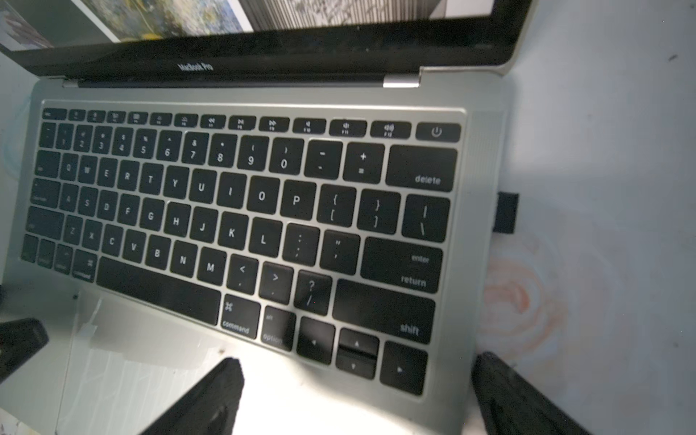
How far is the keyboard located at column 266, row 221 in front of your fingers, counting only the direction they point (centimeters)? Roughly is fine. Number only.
4
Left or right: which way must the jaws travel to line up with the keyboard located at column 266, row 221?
left
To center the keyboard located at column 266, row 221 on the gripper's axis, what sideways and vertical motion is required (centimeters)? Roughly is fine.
4 left, then 4 up
